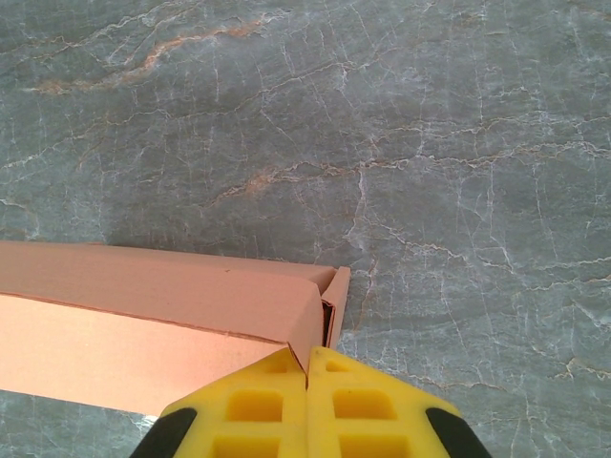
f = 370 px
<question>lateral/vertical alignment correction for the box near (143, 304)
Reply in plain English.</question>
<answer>Shift it 0.047 m left and 0.007 m up.</answer>
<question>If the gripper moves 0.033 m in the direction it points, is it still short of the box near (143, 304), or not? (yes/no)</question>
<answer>no</answer>
